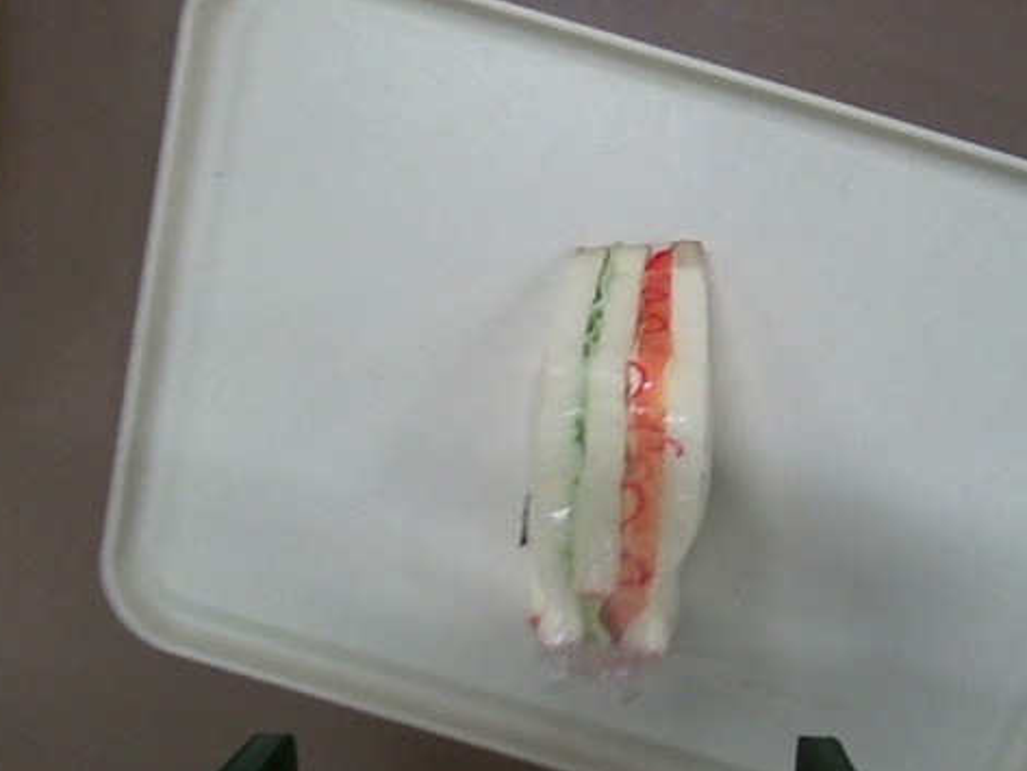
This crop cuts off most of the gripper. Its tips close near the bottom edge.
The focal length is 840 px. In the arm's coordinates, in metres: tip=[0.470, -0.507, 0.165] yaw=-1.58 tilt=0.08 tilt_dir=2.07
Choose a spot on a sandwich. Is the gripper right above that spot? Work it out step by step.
Sandwich: pixel (622, 470)
Spot straight below the gripper: (587, 618)
Error right in the picture ≈ 0.009 m
Error up in the picture ≈ 0.038 m
Picture right, in the arm's axes = (cos(yaw), sin(yaw)) = (cos(-1.58), sin(-1.58)) = (-0.009, -1.000)
Picture up, in the arm's axes = (-sin(yaw), cos(yaw)) = (1.000, -0.009)
Move = error right × picture right + error up × picture up = 0.009 × (-0.009, -1.000) + 0.038 × (1.000, -0.009) = (0.038, -0.009) m
New position = tip + move = (0.470, -0.507) + (0.038, -0.009) = (0.508, -0.516) m
Distance to move = √(0.038² + (-0.009)²) = 0.039 m
Lined up (within 0.02 m)? 0.039 ≥ 0.02, so no
